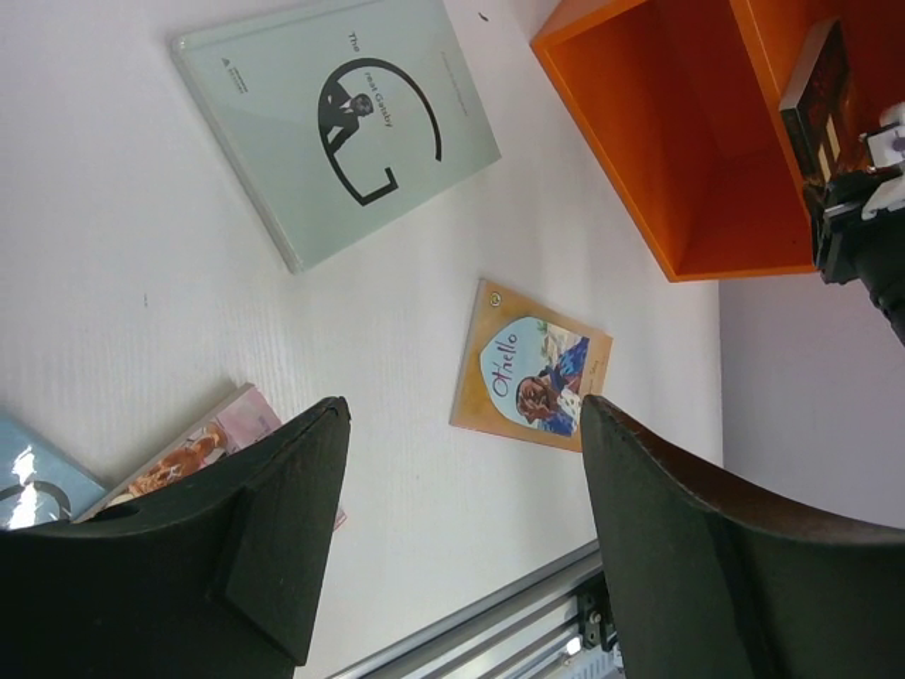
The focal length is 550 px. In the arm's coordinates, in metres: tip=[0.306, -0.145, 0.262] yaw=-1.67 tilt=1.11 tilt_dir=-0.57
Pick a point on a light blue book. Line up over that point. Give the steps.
Light blue book: pixel (344, 112)
Spot straight below the gripper: (196, 390)
Gap right in the picture ≈ 0.084 m
Gap up in the picture ≈ 0.189 m
Picture right, in the arm's axes = (cos(yaw), sin(yaw)) = (cos(-1.67), sin(-1.67)) = (-0.099, -0.995)
Picture up, in the arm's axes = (-sin(yaw), cos(yaw)) = (0.995, -0.099)
Move = gap right × picture right + gap up × picture up = 0.084 × (-0.099, -0.995) + 0.189 × (0.995, -0.099) = (0.180, -0.102) m
New position = tip + move = (0.306, -0.145) + (0.180, -0.102) = (0.486, -0.247) m
Length of the move = √(0.180² + (-0.102)²) = 0.207 m
Lined up to begin with (within 0.02 m)? 0.207 ≥ 0.02, so no
